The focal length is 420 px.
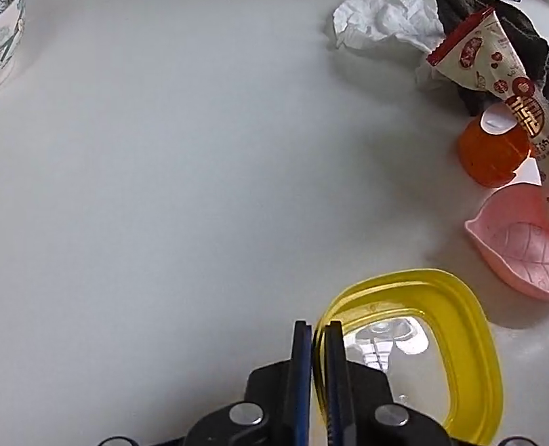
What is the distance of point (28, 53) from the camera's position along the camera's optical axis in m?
0.266

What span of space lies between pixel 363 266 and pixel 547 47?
15.6 centimetres

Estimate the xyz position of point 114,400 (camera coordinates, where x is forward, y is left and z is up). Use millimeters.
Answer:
(149, 66, -71)

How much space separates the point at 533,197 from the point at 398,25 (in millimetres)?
177

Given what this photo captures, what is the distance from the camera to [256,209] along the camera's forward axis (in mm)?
197

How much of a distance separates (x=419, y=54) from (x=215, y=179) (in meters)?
0.180

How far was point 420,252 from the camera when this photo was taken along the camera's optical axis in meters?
0.188

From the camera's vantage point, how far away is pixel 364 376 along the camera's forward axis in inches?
3.65

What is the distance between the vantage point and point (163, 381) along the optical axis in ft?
0.507

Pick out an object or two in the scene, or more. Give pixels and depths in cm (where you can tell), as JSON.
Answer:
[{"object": "red-and-white snack wrapper", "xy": [528, 114], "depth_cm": 16.1}, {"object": "dark grey cloth", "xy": [521, 46], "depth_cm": 18.4}, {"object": "pink leaf-shaped dish", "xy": [541, 249], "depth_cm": 18.9}, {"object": "yellow plastic lid", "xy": [460, 365]}, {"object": "orange cup", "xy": [494, 154], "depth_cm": 18.9}, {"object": "crumpled white tissue", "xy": [385, 19], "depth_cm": 28.5}]

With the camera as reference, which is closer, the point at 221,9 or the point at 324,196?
the point at 324,196

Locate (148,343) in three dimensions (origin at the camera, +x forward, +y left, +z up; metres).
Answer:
(0.163, 0.053, -0.049)

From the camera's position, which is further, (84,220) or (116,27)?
(116,27)

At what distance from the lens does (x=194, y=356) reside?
0.161 metres

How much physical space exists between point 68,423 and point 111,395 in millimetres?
24

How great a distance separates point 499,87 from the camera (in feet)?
0.550

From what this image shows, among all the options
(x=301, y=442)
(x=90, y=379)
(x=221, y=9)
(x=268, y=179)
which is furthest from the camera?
(x=221, y=9)

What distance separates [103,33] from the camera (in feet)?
0.900
